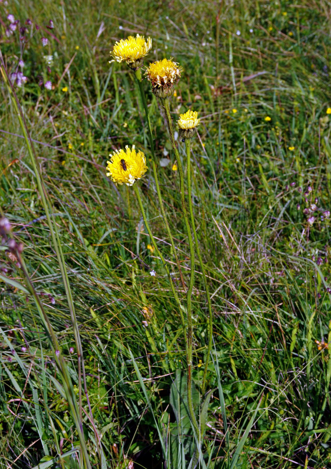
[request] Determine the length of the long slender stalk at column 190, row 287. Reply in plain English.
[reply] I make the long slender stalk at column 190, row 287 about 33.1 cm.
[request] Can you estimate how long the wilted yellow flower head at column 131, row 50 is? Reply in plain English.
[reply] My estimate is 4.5 cm.
